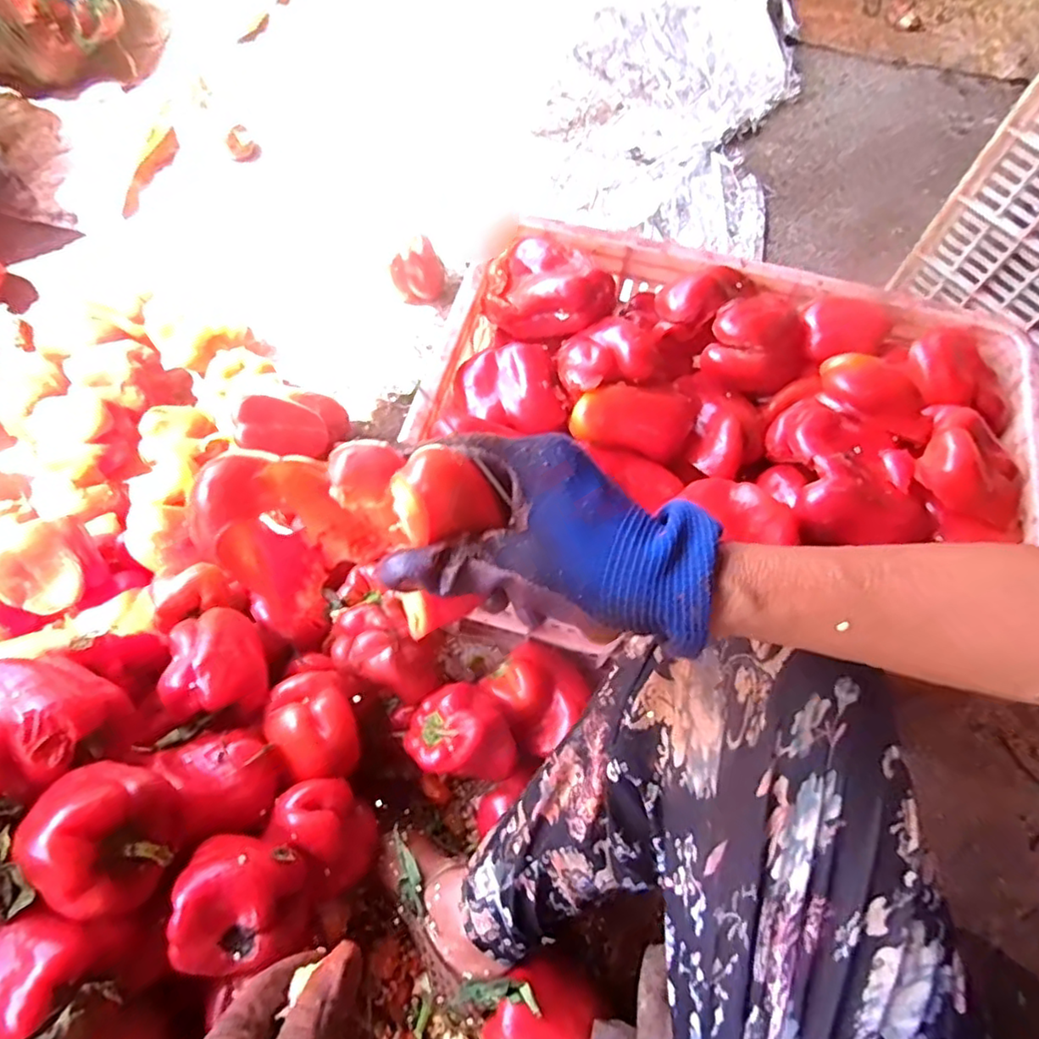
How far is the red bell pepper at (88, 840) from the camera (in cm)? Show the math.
Endpoints: (13, 838), (185, 838)
Physical size: about 12.0 cm
Size in the image = 185 - 13 = 172 px
Focal length: about 620 px
Distance from the camera = focal length * physical size / size in the image = 620 * 12.0 / 172 = 43.3 cm
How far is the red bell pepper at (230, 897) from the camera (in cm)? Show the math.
Endpoints: (171, 907), (312, 907)
Physical size: about 10.3 cm
Size in the image = 312 - 171 = 141 px
Distance from the camera = focal length * physical size / size in the image = 620 * 10.3 / 141 = 45.3 cm
